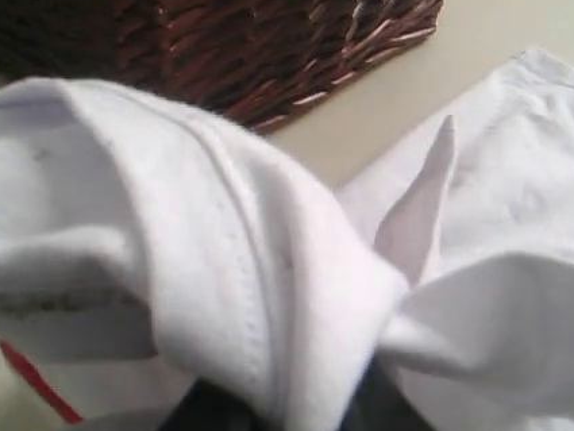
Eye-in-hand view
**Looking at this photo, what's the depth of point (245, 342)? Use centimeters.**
approx. 9.0cm

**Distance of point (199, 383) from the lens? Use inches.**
approx. 3.7in

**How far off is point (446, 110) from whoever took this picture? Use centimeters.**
approx. 42.9cm

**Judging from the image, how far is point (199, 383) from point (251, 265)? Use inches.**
approx. 0.7in

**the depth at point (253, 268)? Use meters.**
approx. 0.096m

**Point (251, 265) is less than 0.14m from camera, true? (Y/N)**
Y

